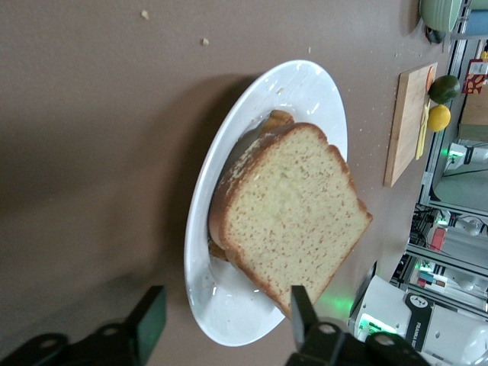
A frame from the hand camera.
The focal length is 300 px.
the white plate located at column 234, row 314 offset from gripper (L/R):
Right by 1 mm
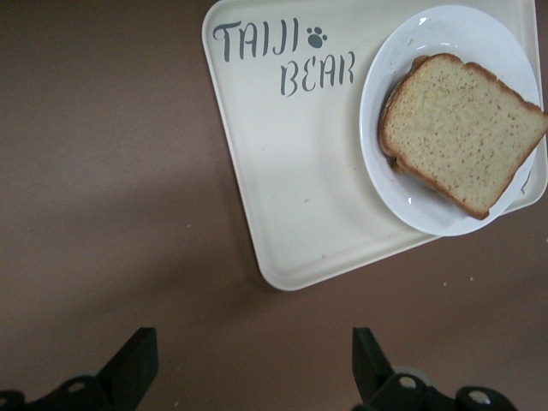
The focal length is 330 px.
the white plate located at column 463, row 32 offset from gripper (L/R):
Right by 198 mm
